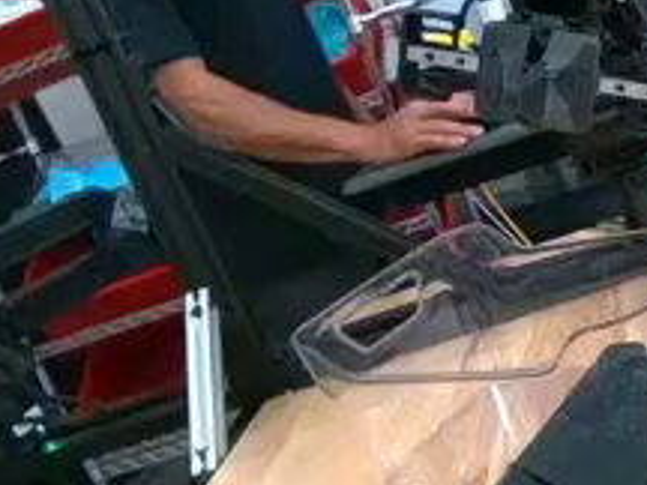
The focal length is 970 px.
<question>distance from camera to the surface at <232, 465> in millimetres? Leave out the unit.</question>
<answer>752</answer>
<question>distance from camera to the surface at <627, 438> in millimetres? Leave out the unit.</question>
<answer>76</answer>
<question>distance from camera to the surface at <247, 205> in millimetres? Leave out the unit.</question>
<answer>841</answer>
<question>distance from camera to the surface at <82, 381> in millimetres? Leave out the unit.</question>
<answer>2909</answer>
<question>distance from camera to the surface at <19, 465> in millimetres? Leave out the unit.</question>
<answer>963</answer>
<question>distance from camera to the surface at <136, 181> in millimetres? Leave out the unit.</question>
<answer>813</answer>
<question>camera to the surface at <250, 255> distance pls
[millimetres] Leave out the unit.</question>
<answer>850</answer>
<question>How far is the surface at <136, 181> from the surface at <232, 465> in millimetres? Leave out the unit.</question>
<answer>233</answer>
